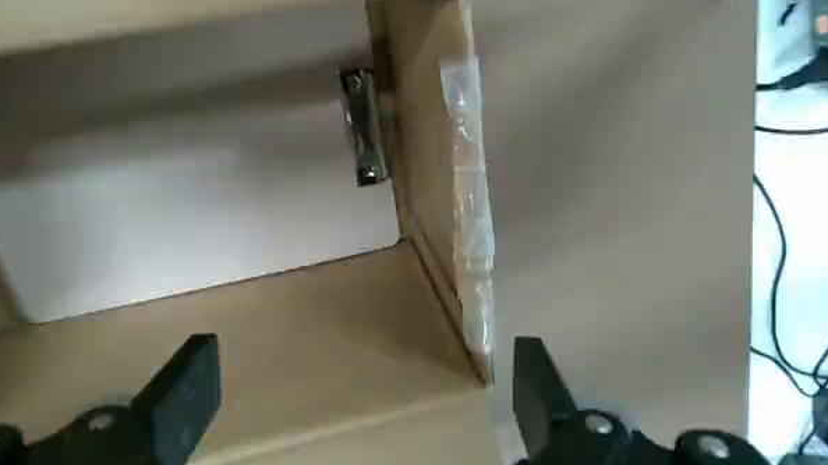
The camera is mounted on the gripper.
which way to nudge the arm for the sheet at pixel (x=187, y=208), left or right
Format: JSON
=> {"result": "left"}
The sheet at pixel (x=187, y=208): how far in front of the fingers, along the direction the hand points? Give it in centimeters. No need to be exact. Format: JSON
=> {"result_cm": 28}
